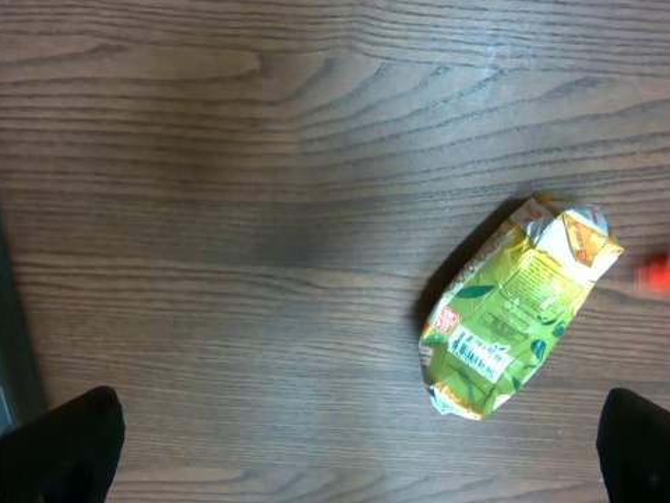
[INFO] depth of the green pouch @ (518, 308): 24.0 centimetres
[INFO] point (524, 42) camera depth: 23.9 centimetres
[INFO] camera range to point (85, 129): 26.5 centimetres
[INFO] point (148, 45) distance from lens: 24.9 centimetres
[INFO] far object point (423, 438) vs point (669, 253): point (423, 438)
[INFO] point (362, 433) z distance from camera: 32.7 centimetres
